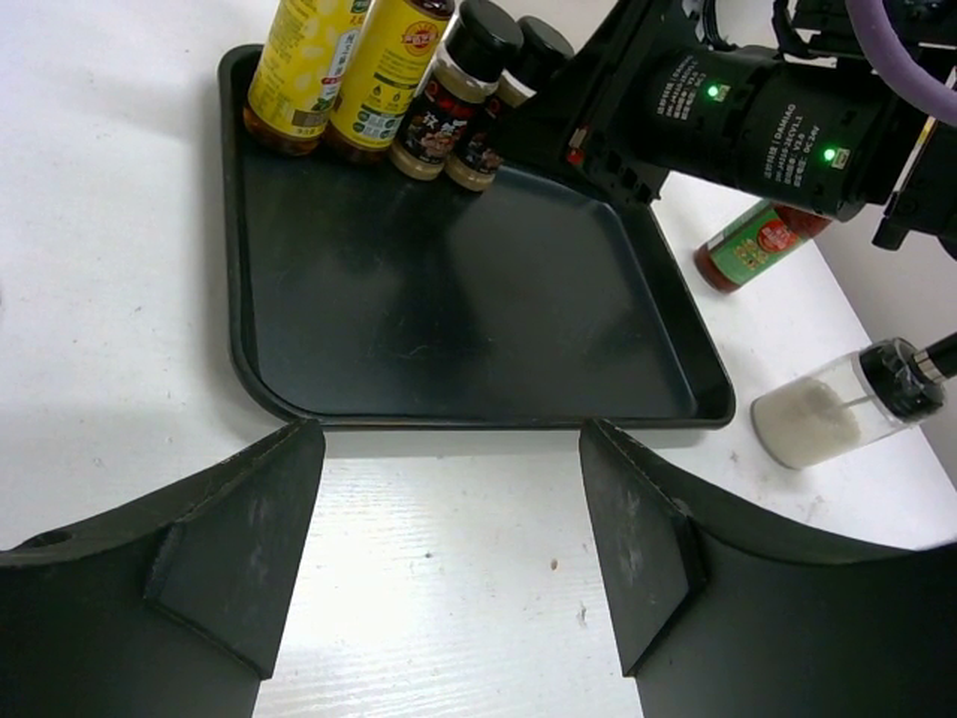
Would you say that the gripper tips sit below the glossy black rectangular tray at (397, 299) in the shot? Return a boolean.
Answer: true
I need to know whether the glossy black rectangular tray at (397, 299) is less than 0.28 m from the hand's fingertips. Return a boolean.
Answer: true
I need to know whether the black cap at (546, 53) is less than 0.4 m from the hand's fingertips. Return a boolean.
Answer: true
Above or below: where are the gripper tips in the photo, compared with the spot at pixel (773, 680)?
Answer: above
